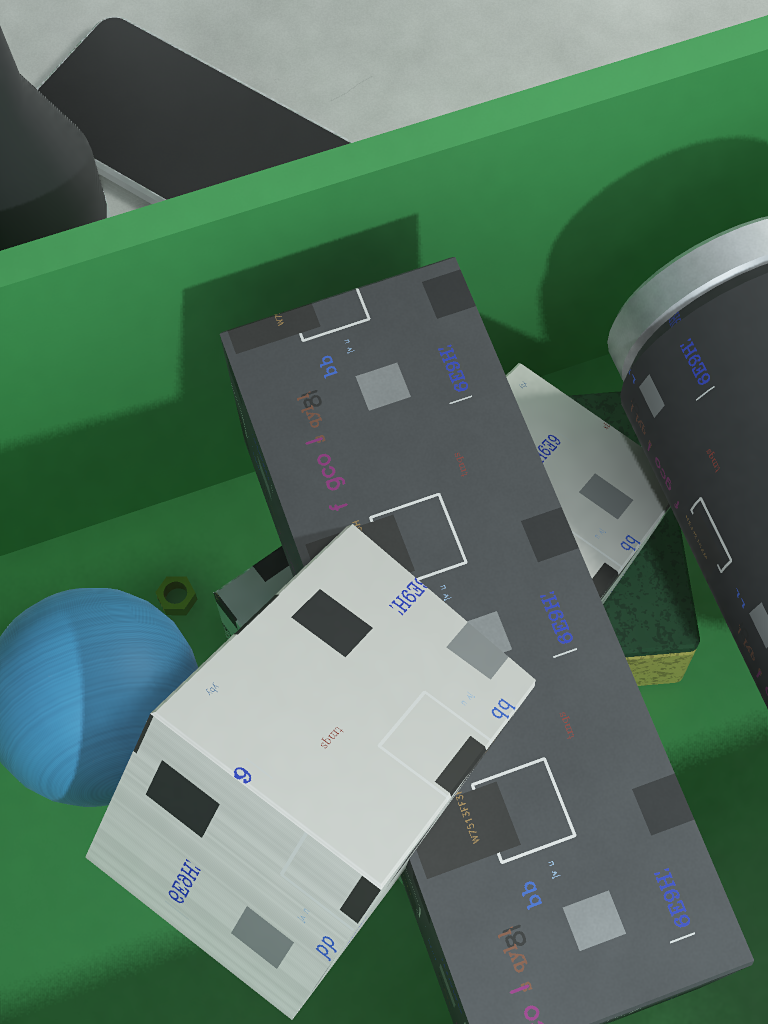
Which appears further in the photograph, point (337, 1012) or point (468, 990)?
point (337, 1012)

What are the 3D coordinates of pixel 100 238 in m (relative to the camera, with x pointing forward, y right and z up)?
(0.476, -0.082, 0.079)

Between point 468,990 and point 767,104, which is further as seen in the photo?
point 767,104

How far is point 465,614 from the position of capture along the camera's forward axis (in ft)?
1.445

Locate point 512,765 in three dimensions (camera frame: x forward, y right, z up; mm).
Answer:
(426, 33, -66)

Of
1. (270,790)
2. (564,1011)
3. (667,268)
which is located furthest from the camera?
(667,268)

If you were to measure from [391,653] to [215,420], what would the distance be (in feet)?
0.614

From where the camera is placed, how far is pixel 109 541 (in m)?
0.619

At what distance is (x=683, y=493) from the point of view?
0.474 meters

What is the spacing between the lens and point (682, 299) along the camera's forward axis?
0.473 meters

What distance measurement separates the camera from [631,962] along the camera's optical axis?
16.09 inches

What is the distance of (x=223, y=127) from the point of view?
69.0cm

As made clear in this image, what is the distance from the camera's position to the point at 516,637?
1.437 feet

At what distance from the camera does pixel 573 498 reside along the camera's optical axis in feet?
1.620

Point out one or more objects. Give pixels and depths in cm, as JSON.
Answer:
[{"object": "nut", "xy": [172, 585], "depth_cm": 60.8}, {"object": "ball", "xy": [84, 689], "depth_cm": 42.4}]

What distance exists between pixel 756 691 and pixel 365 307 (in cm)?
22.1

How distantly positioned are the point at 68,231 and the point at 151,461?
133mm

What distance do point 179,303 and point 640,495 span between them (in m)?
0.154
